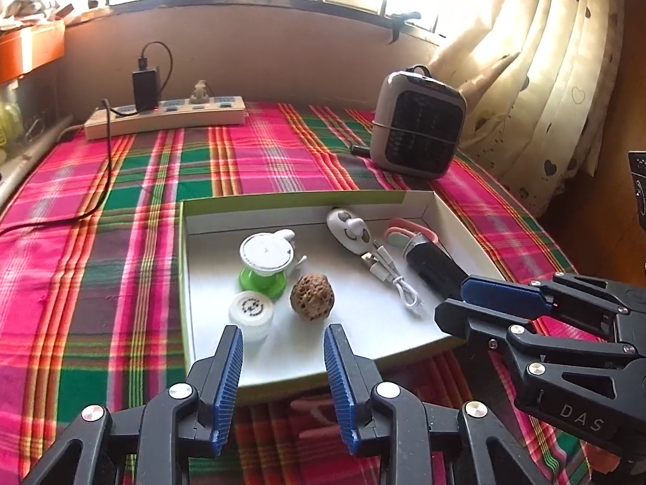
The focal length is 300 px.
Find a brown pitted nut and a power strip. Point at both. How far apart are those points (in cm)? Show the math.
Brown pitted nut: pixel (311, 295), depth ≈ 17.7 cm
Power strip: pixel (166, 116), depth ≈ 38.2 cm
Gap across the image ≈ 29.5 cm
Depth gap = 38.2 − 17.7 = 20.5 cm
Total distance = √(gap across the image² + depth gap²) = √(29.5² + 20.5²) = 35.9 cm
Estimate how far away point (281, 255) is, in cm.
19.0
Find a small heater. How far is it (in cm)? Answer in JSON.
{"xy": [421, 124], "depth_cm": 30.7}
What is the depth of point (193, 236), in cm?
23.7
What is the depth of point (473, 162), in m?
0.475
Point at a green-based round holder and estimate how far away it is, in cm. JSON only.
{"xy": [265, 262], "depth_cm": 18.4}
